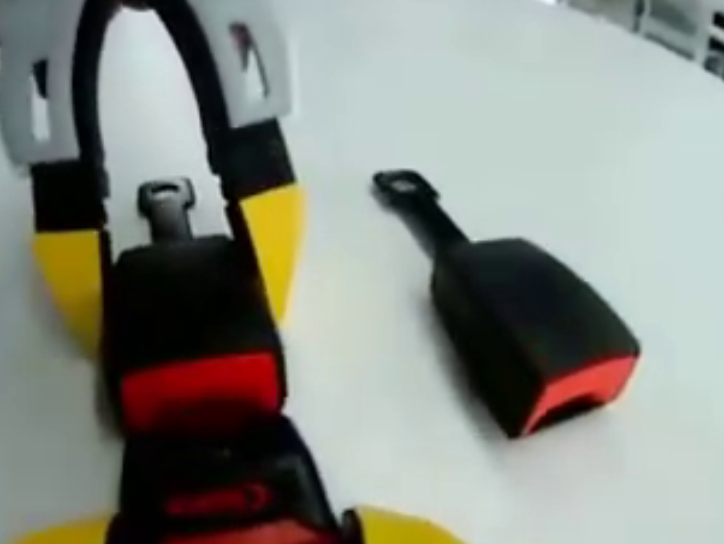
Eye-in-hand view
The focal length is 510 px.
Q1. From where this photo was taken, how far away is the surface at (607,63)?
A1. 59.9 centimetres

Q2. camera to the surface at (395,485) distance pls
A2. 13.8 centimetres

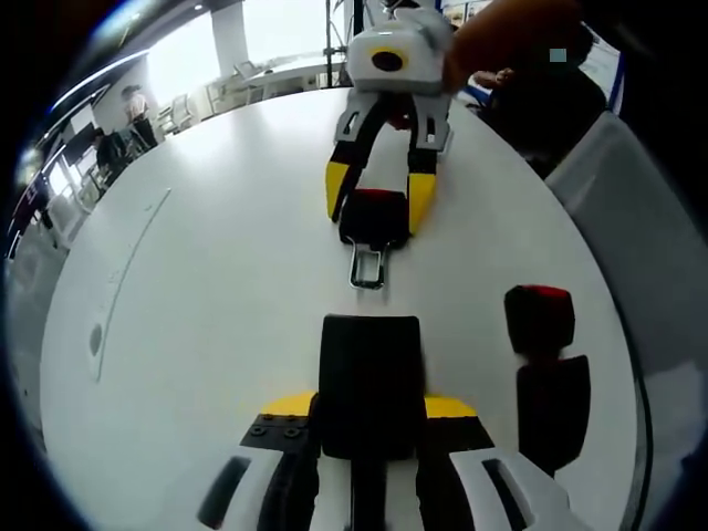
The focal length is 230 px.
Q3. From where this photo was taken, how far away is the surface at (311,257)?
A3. 17.5 centimetres

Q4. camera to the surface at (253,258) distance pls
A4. 17.6 centimetres

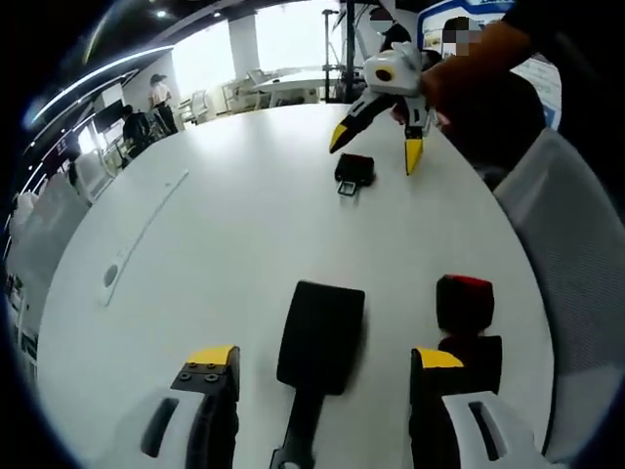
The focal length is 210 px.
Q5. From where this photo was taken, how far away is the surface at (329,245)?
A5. 20.3 centimetres

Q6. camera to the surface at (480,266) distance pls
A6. 18.0 centimetres

